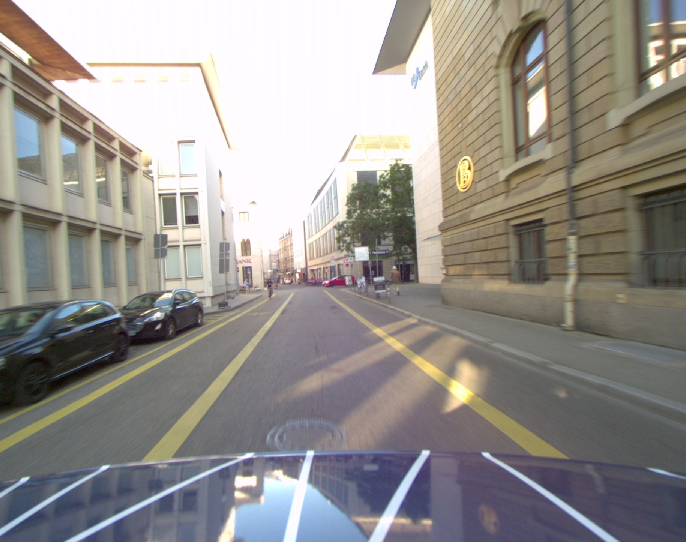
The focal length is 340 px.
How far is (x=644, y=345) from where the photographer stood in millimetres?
6223

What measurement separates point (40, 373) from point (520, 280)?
35.0ft

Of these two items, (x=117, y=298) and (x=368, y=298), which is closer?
(x=117, y=298)

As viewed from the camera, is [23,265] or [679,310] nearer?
[679,310]

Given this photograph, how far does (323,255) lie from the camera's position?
69915mm

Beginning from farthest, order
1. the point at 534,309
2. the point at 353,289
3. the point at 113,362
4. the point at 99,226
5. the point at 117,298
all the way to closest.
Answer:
the point at 353,289 → the point at 117,298 → the point at 99,226 → the point at 534,309 → the point at 113,362

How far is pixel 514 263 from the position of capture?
395 inches

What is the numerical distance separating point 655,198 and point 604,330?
2.45m

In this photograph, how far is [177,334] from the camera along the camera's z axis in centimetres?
1001

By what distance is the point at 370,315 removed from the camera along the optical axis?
13892mm

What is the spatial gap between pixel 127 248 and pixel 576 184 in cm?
1791

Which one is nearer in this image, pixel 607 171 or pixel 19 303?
pixel 607 171

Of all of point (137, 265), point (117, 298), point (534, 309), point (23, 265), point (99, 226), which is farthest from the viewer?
point (137, 265)

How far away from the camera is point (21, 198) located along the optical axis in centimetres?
1002

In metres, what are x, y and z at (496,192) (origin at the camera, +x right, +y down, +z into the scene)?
(4.41, -2.29, 10.59)

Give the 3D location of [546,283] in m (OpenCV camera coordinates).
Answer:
(4.96, 0.33, 8.99)

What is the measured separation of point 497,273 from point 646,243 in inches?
165

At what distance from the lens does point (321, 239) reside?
71278 mm

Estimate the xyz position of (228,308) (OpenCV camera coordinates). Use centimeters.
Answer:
(-676, 222, 1930)

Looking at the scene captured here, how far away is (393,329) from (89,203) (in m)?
13.0

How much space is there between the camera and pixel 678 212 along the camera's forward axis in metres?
6.67

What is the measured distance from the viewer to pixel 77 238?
12.5 m

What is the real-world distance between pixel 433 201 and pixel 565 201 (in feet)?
72.8
